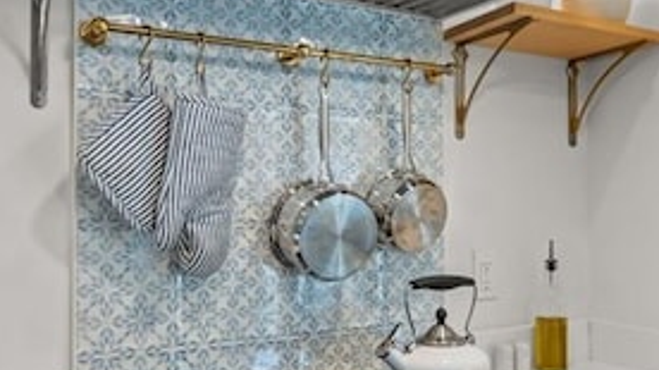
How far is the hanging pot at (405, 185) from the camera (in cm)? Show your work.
Edge pixels: (400, 74), (440, 238)
Physical size ≈ 34.7 cm
Apparent size = sqrt((440 - 400)^2 + (238 - 74)^2) = 169 px
Focal length ≈ 760 px
Depth = focal length * physical size / apparent size = 760 * 34.7 / 169 = 156.0 cm
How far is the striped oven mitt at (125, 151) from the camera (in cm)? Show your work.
Edge pixels: (154, 88), (128, 226)
Physical size ≈ 22.5 cm
Apparent size = sqrt((154 - 128)^2 + (226 - 88)^2) = 140 px
Depth = focal length * physical size / apparent size = 760 * 22.5 / 140 = 122.1 cm
